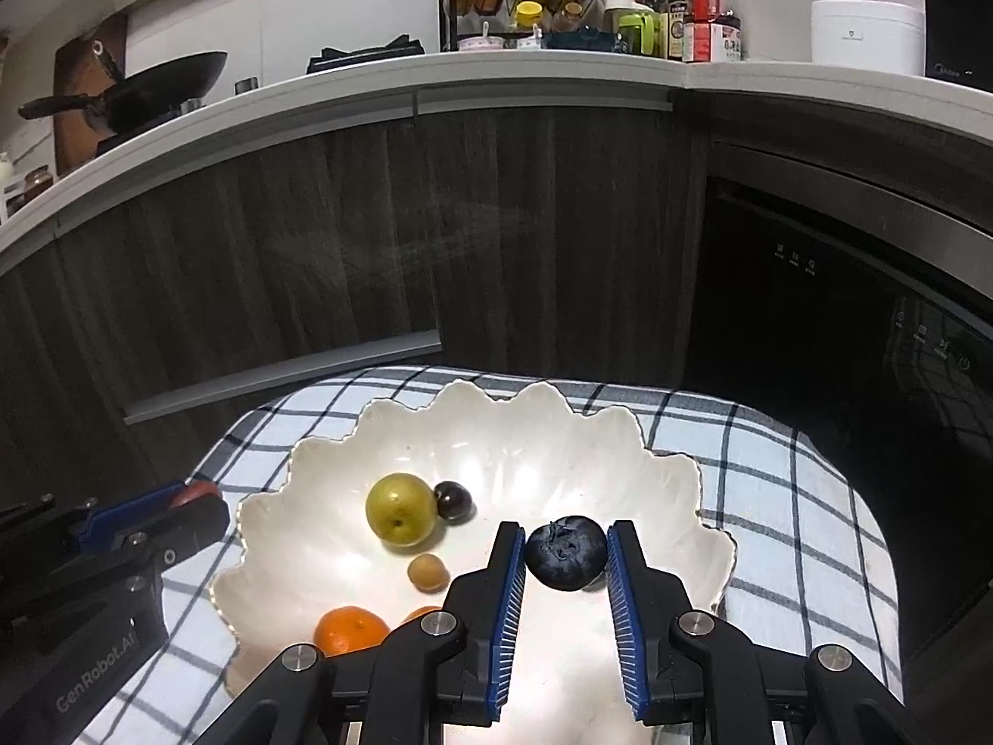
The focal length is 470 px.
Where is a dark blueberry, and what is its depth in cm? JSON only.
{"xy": [565, 553], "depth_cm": 11.2}
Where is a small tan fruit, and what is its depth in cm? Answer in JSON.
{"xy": [428, 571], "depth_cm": 26.1}
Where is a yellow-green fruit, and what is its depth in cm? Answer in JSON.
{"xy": [400, 508], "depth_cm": 27.4}
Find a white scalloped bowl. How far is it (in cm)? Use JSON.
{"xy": [330, 462], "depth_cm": 29.7}
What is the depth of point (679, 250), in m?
0.713
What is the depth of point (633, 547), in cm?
10.8
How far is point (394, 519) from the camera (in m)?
0.274
